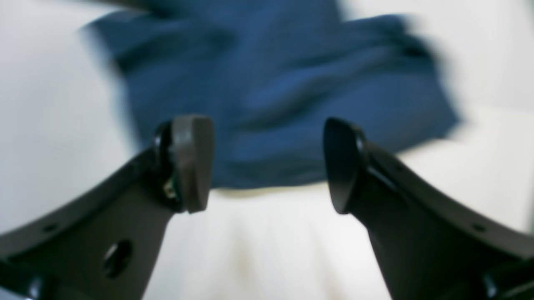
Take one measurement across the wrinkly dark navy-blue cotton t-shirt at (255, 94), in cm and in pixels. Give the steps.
Physical size: about 33.5 cm
Edge pixels: (127, 94), (444, 94)
Size in the image = 444 - 127 = 317 px
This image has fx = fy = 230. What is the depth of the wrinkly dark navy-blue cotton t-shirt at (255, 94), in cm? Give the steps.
Distance from the camera = focal length * physical size / size in the image = 230 * 33.5 / 317 = 24.3 cm
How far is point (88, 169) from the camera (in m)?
0.191
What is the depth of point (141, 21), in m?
0.202
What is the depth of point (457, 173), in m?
0.267
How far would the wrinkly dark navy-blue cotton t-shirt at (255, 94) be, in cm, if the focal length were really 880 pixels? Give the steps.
Distance from the camera = focal length * physical size / size in the image = 880 * 33.5 / 317 = 93.0 cm
